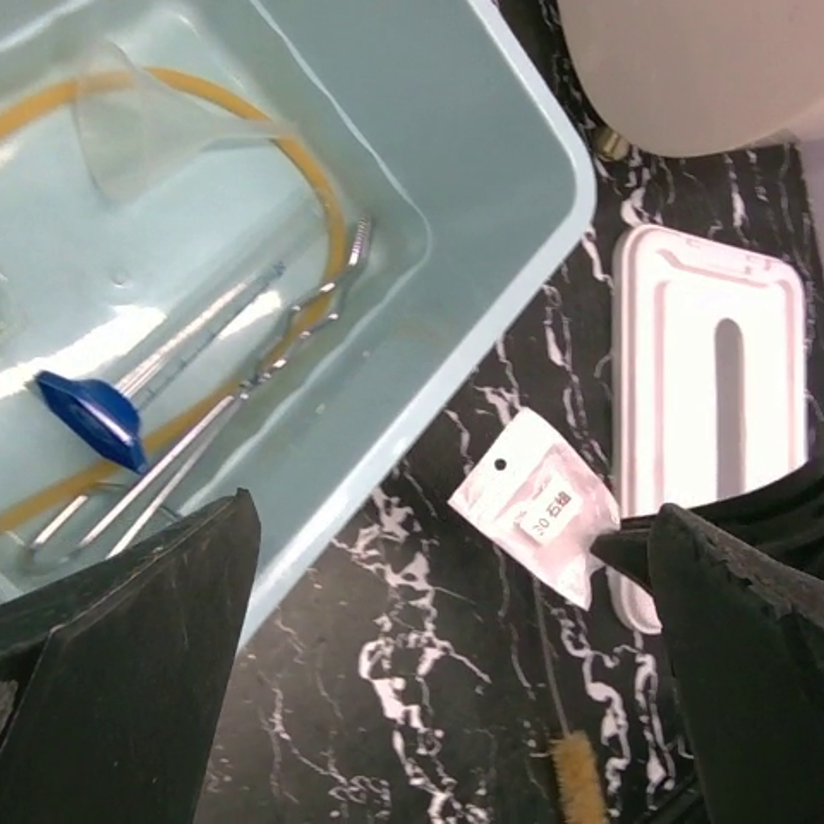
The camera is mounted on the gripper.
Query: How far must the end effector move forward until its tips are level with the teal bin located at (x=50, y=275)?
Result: 17.5 cm.
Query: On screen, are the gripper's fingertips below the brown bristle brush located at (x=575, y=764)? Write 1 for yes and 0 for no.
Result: 0.
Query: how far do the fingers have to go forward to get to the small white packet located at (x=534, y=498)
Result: 10.6 cm.
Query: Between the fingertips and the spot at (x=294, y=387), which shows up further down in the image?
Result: The fingertips.
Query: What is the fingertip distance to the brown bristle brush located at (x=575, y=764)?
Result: 38.8 cm.
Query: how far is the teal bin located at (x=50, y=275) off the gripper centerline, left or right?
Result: 17.8 cm to the left.
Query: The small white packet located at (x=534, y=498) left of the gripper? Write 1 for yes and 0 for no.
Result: 0
